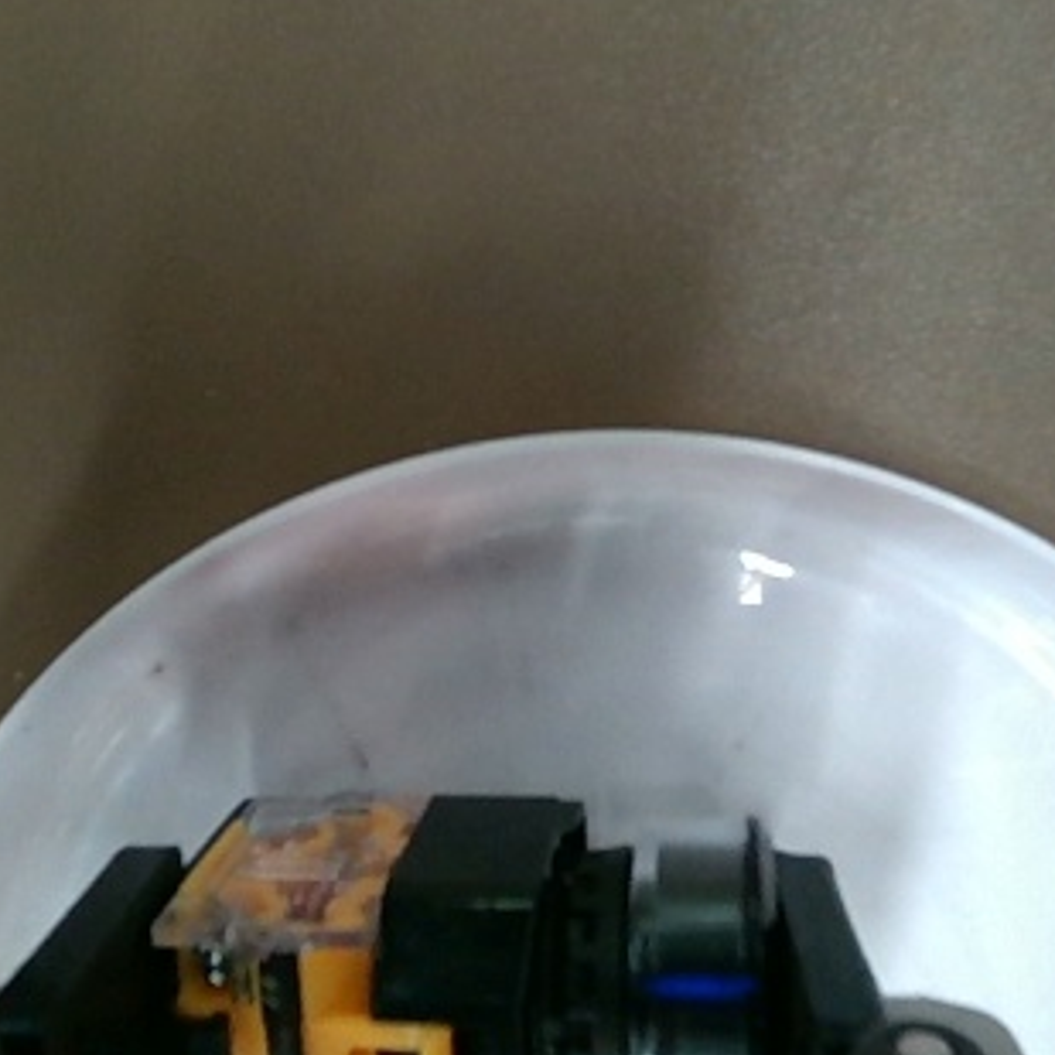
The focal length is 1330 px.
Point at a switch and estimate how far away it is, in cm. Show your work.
Pixel: (442, 978)
Opposite edges: (174, 993), (870, 970)
Apparent size = √((870 - 174)² + (993 - 970)²) = 696 px
Actual size ≈ 6.9 cm
Depth = focal length × actual size / apparent size = 1330 × 6.9 / 696 = 13.2 cm
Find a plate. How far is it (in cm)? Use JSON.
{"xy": [1005, 739], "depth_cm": 16.1}
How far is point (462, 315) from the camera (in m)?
0.162
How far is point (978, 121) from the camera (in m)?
0.158
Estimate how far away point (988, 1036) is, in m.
0.119
